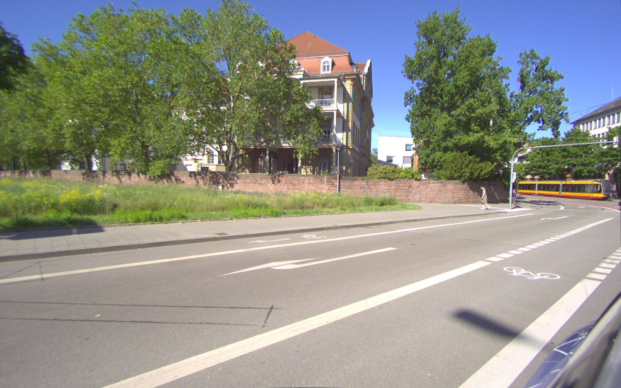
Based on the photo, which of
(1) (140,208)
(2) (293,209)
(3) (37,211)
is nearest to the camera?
(3) (37,211)

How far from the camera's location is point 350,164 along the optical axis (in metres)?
42.2

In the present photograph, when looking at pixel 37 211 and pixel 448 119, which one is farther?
pixel 448 119

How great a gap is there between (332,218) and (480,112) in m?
24.1

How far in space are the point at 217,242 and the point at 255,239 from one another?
1115 mm

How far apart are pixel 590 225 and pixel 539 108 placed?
20.8 meters

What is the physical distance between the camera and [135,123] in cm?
3366

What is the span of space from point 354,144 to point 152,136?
26.4 metres

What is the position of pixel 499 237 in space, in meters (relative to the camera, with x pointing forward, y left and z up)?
(10.52, -6.32, -1.49)

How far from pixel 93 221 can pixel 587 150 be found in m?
92.7

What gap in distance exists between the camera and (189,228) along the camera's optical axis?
406 inches

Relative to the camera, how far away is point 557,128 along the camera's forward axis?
3050cm

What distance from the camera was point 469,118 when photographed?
3329 cm

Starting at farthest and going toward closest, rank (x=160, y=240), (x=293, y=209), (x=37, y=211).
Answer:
1. (x=293, y=209)
2. (x=37, y=211)
3. (x=160, y=240)

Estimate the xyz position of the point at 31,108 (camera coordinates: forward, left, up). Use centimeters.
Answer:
(3548, 3042, 870)

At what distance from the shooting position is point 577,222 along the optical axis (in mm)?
15790

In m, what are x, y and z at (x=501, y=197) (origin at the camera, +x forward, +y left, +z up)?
(35.93, -21.83, -0.75)

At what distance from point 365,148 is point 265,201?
39.2 metres

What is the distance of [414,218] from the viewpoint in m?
16.1

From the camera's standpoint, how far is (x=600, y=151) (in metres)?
61.4

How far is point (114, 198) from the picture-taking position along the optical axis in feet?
40.1

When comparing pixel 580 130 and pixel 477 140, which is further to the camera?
pixel 580 130

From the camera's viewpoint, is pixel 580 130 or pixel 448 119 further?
pixel 580 130
